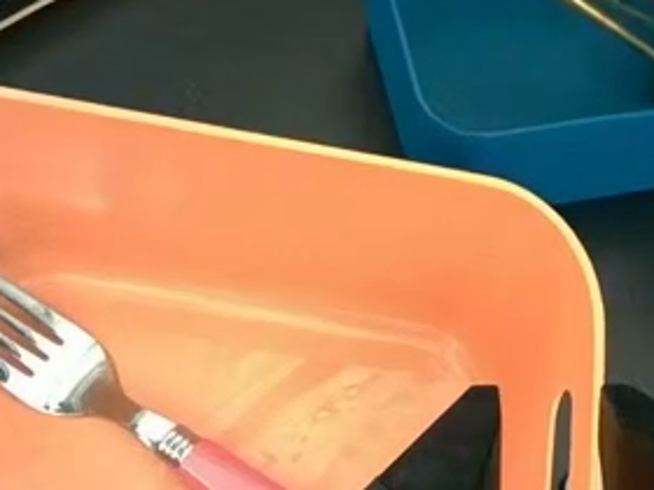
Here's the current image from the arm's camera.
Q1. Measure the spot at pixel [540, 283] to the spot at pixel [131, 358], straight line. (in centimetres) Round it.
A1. 13 centimeters

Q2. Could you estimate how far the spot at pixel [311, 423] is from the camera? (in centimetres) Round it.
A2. 24 centimeters

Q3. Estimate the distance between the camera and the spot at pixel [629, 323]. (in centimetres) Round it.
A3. 26 centimeters

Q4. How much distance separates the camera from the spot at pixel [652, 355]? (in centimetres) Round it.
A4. 26 centimeters

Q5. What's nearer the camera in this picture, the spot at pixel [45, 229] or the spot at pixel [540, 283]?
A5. the spot at pixel [540, 283]

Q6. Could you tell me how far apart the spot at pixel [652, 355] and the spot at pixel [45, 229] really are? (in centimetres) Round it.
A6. 20 centimeters

